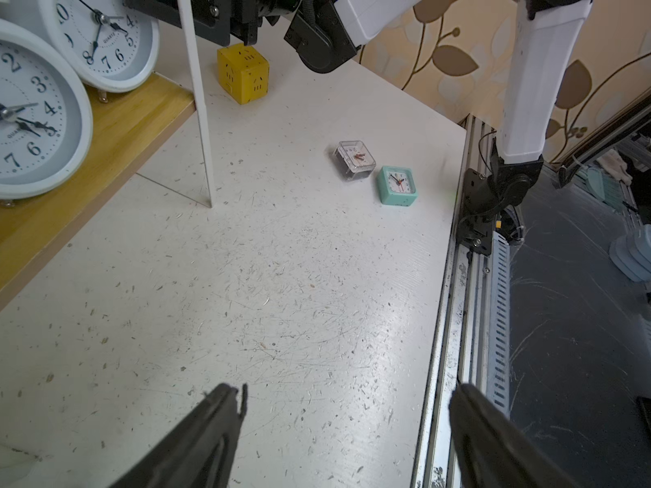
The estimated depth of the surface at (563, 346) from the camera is 43.1 centimetres.
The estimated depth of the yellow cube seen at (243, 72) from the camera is 43.8 centimetres.
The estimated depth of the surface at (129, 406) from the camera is 27.4 centimetres.
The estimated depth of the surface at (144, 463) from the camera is 6.5 centimetres.
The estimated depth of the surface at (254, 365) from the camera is 31.4 centimetres.
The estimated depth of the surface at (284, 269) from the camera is 37.2 centimetres.
